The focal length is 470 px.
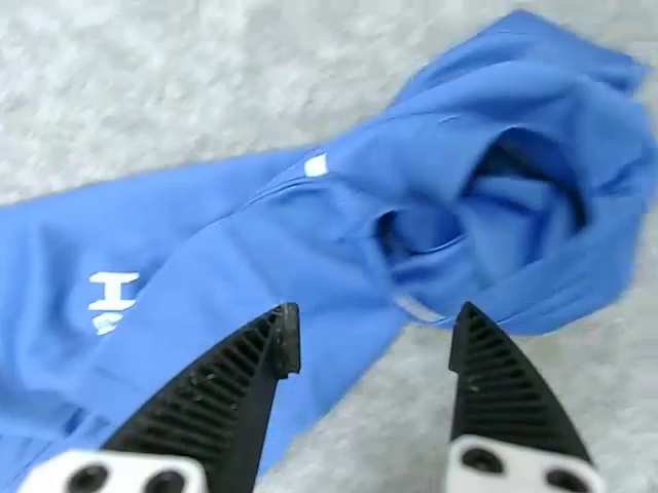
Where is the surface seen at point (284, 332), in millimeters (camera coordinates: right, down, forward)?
(-9, 24, 124)

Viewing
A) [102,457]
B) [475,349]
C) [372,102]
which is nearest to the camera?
[102,457]

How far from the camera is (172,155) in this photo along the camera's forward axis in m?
0.228

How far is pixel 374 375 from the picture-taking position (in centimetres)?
25.6

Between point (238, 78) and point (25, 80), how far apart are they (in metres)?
0.100

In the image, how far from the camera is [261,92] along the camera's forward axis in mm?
221

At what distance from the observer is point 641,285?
243mm

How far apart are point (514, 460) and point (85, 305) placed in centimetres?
22.9

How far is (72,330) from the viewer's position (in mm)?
249

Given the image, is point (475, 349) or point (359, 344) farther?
point (359, 344)

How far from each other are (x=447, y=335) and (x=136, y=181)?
0.179 metres

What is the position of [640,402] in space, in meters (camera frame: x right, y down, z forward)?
(0.180, 0.090, 0.261)

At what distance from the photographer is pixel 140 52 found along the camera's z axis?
0.714 ft

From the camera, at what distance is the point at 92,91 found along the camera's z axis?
0.221 metres

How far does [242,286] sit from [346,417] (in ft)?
0.316

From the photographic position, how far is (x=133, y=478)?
7.0 cm

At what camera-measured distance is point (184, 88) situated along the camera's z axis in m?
0.221

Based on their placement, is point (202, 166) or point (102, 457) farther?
point (202, 166)

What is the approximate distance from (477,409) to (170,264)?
0.604 ft

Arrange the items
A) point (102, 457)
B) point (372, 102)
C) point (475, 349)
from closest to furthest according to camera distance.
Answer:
point (102, 457) → point (475, 349) → point (372, 102)

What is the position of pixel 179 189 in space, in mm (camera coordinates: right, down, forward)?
(-68, -26, 231)

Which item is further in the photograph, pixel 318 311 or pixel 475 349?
pixel 318 311

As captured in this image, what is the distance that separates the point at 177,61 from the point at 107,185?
0.069m
